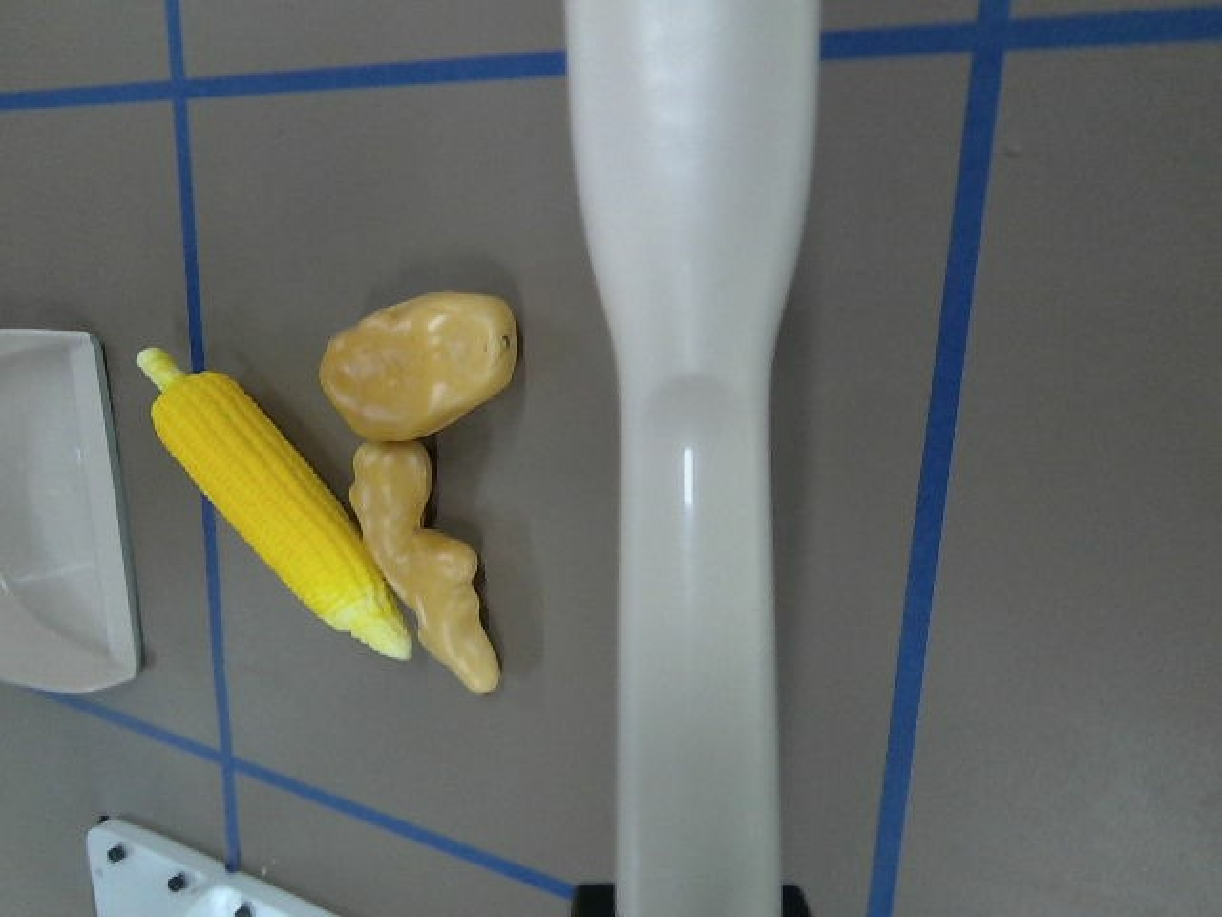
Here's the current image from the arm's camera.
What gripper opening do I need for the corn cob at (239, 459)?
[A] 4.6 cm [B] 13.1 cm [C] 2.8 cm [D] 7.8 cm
[A]
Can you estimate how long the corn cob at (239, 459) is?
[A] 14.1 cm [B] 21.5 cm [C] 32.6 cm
[B]
